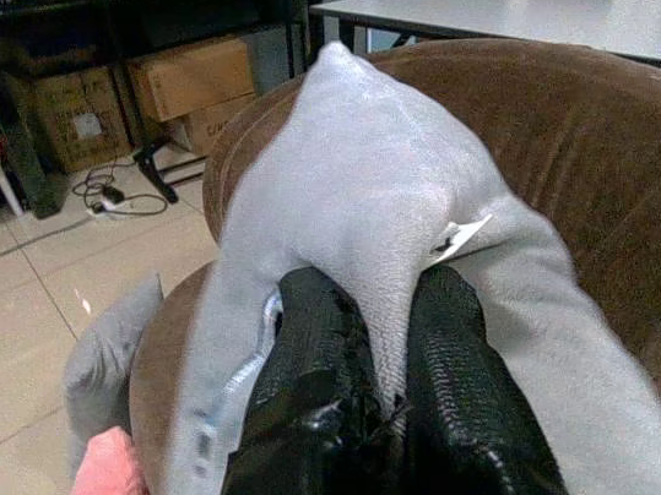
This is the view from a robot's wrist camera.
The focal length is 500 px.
### How far off is the point at (x=415, y=408) from whoever took this picture (centimetres)?
approx. 6.3 cm

### Tell me how much more distant the point at (x=377, y=85) is than the point at (x=418, y=395). (in centimetres)
approx. 10.7 cm

### Tell me which of the point at (x=366, y=143) and the point at (x=291, y=270) is more distant from the lens.
the point at (x=366, y=143)

### Tell me the distance between the point at (x=422, y=27) and the point at (x=415, y=408). (in centimetres)
approx. 100.3 cm

### i need the depth for the point at (x=422, y=27)
(in centimetres)
approx. 94.7 cm

### how far away is the point at (x=394, y=227) from the camera in this shot
(in centimetres)
approx. 7.9 cm

### How far apart are the point at (x=394, y=227) and the point at (x=418, y=395) in real space, point to point (centimetres)?
approx. 2.7 cm

### The point at (x=366, y=143) and the point at (x=377, y=85): distance (centimetres)?
approx. 5.9 cm

